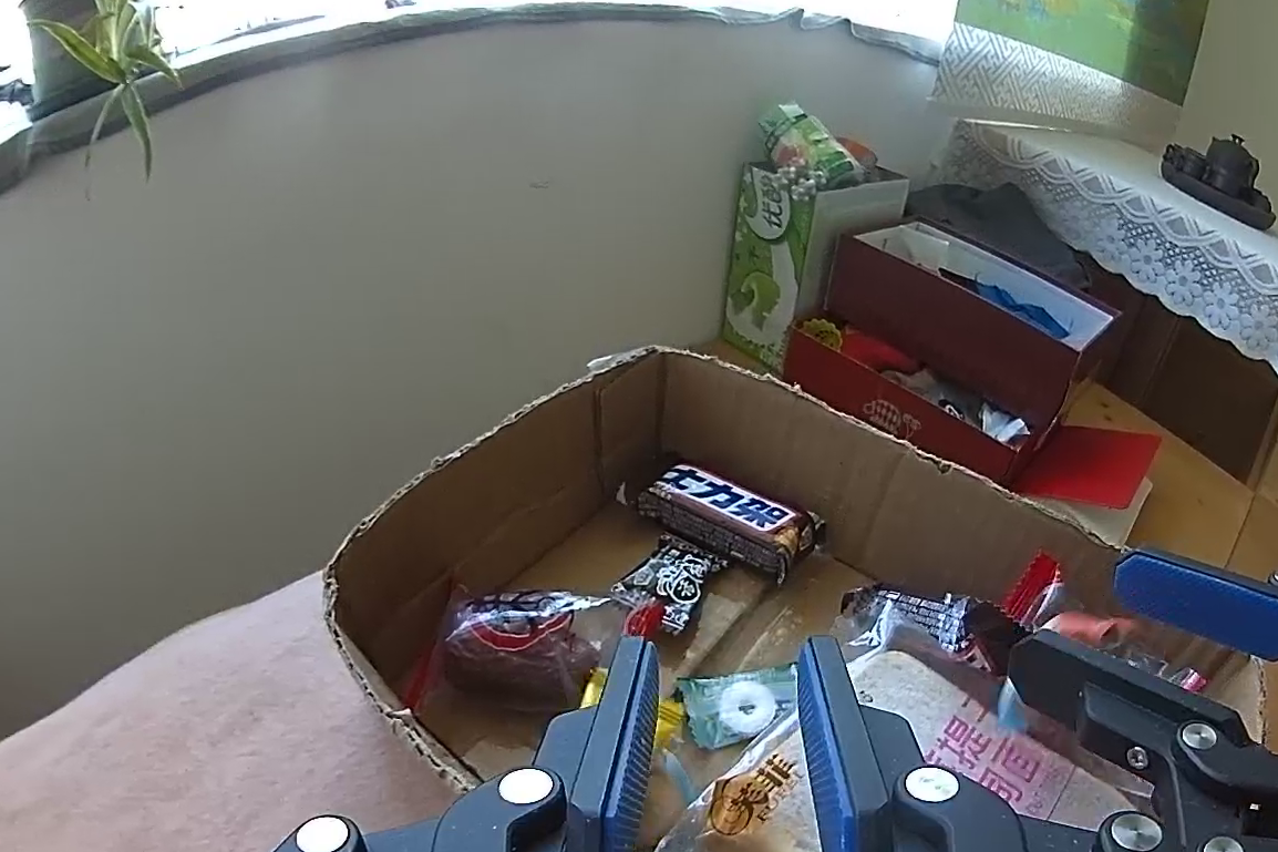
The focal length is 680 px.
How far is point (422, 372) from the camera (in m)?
0.629
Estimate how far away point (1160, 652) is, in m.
0.201
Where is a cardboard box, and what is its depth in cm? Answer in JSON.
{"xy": [521, 433], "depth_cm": 22.8}
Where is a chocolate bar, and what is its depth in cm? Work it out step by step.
Position in the image: (729, 516)
Edge pixels: (653, 482), (806, 554)
Apparent span = √((806 − 653)² + (554 − 482)²) = 169 px
True span ≈ 6.4 cm
Distance = focal length × true span / apparent span = 680 × 6.4 / 169 = 25.8 cm
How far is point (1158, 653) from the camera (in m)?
0.201
